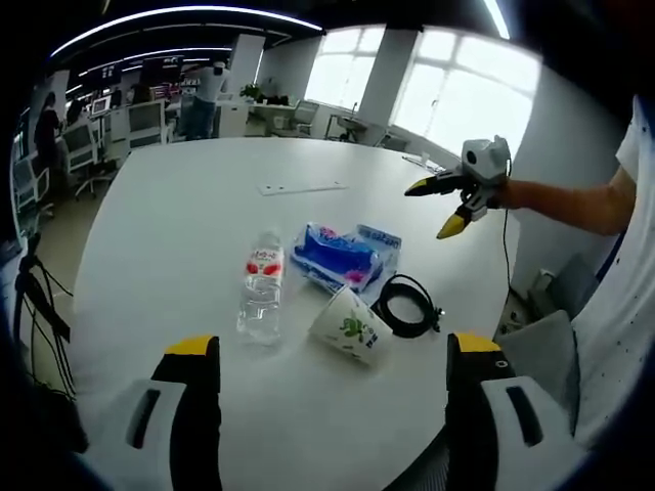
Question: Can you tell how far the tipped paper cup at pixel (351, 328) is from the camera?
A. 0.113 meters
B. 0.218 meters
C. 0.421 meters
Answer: B

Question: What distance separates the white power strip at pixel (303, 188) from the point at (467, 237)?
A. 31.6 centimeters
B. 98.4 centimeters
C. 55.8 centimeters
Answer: C

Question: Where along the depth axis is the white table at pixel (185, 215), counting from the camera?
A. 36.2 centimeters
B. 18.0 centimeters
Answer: A

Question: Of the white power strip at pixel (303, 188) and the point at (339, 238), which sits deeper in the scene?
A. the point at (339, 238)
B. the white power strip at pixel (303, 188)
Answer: B

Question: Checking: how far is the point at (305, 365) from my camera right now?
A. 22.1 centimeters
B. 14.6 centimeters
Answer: A

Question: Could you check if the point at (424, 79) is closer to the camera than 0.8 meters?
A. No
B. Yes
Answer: A

